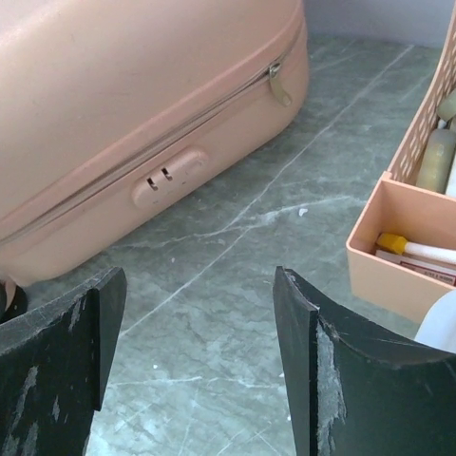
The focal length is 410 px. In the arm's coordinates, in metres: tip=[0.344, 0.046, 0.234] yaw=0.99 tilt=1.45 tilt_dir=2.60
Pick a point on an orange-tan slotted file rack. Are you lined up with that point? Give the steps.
Orange-tan slotted file rack: at (431, 222)
Where the gripper would land if lowered vertically: (292, 395)
Offset right in the picture ~ 0.123 m
Offset up in the picture ~ 0.104 m
Picture right, in the arm's axes = (cos(yaw), sin(yaw)) = (cos(0.99), sin(0.99)) = (0.549, 0.836)
Picture up, in the arm's axes = (-sin(yaw), cos(yaw)) = (-0.836, 0.549)
Move = offset right * picture right + offset up * picture up = 0.123 * (0.549, 0.836) + 0.104 * (-0.836, 0.549) = (-0.019, 0.160) m
Goal = tip + move = (0.344, 0.046) + (-0.019, 0.160) = (0.325, 0.206) m
Distance to move = sqrt((-0.019)**2 + 0.160**2) = 0.161 m
Lined up (within 0.02 m)? 0.161 >= 0.02, so no
